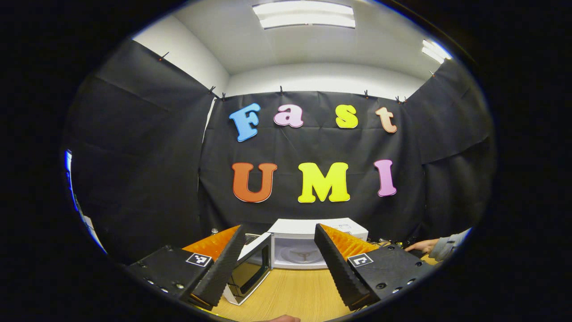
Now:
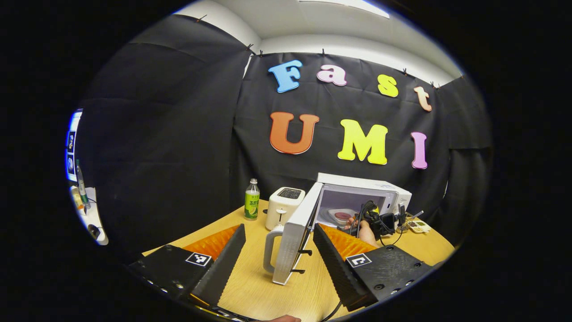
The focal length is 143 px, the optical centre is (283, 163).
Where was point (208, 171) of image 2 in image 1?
[179, 219]
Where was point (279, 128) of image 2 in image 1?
[240, 179]
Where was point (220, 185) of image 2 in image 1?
[192, 231]
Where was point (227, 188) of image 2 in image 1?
[200, 234]
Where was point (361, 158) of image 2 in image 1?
[322, 199]
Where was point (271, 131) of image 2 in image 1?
[234, 182]
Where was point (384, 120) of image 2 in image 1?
[343, 155]
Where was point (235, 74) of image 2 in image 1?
[198, 123]
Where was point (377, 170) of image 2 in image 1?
[340, 206]
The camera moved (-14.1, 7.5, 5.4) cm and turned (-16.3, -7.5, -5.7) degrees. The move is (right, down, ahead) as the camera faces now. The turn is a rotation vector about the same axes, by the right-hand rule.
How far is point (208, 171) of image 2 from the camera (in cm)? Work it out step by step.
In image 1: (179, 219)
Lens distortion: too large to triangulate
Estimated depth ≈ 81.7 cm
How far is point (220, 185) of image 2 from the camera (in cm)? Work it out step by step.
In image 1: (192, 231)
Lens distortion: too large to triangulate
Estimated depth ≈ 91.4 cm
